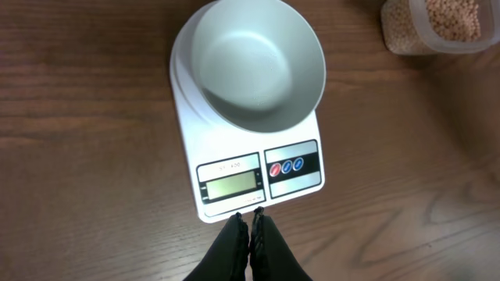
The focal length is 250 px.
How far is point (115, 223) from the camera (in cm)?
24.0
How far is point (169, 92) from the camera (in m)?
0.264
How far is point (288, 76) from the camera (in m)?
0.262
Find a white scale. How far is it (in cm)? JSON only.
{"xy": [255, 168], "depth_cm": 27.1}
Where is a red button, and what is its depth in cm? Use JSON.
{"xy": [275, 170], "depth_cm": 27.9}
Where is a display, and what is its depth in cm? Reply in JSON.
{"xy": [224, 186], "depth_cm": 25.9}
